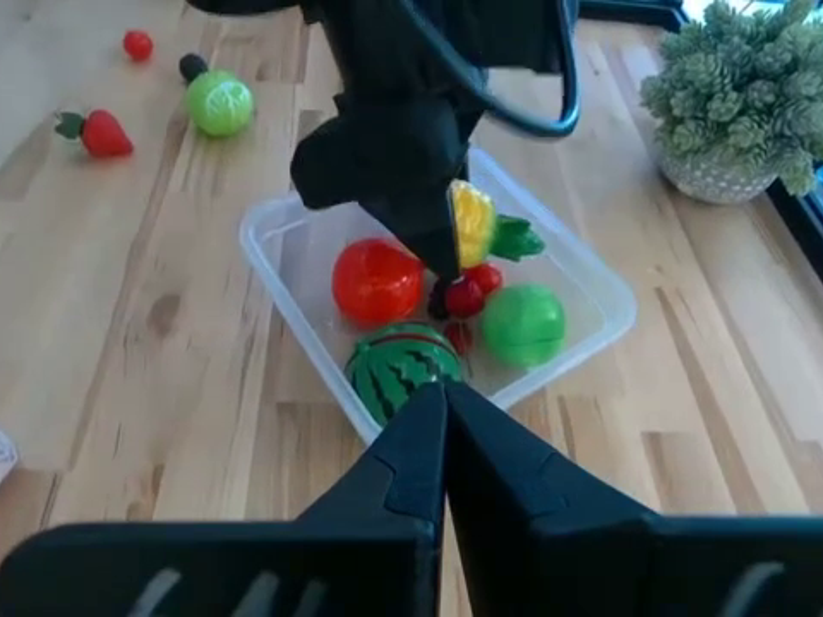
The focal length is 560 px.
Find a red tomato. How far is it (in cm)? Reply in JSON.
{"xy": [376, 271], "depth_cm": 33.7}
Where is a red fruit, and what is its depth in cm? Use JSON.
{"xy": [136, 40], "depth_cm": 52.4}
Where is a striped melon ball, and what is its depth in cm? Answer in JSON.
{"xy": [403, 359], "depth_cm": 28.1}
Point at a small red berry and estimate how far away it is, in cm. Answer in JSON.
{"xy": [494, 280], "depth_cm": 36.2}
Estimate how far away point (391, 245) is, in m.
0.352
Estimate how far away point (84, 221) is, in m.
0.403
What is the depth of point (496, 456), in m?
0.073
